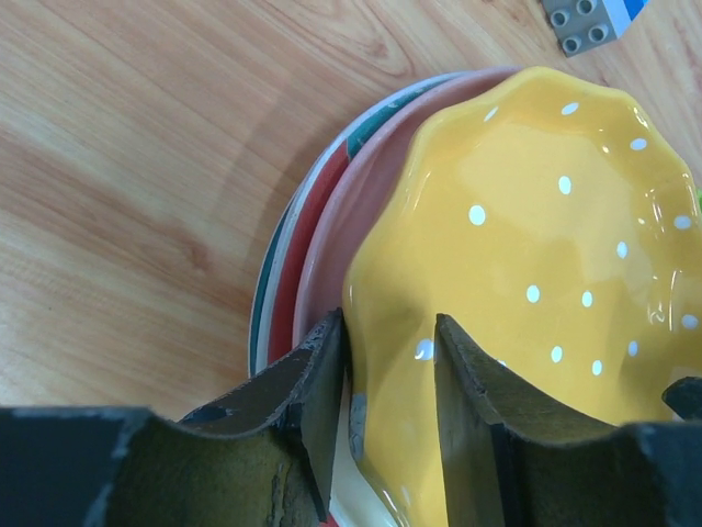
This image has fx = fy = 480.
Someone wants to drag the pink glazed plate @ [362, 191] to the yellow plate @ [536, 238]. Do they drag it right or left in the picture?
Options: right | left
right
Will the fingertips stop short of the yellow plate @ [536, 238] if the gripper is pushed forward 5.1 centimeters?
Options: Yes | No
No
